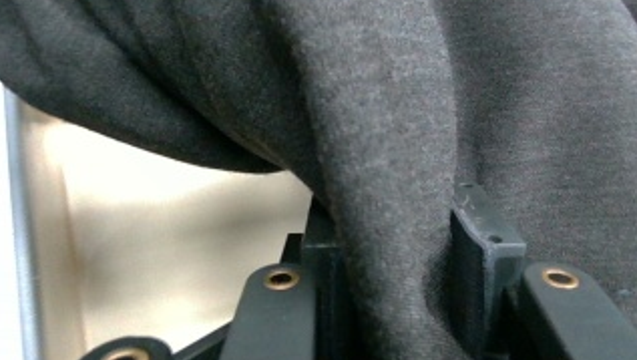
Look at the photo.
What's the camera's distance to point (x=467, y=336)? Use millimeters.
71 mm
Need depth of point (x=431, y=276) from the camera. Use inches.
2.8 in
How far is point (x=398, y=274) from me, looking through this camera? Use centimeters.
6.7 cm
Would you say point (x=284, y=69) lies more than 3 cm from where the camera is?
yes
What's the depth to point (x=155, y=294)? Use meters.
0.241 m
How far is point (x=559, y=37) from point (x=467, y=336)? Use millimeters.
67 mm
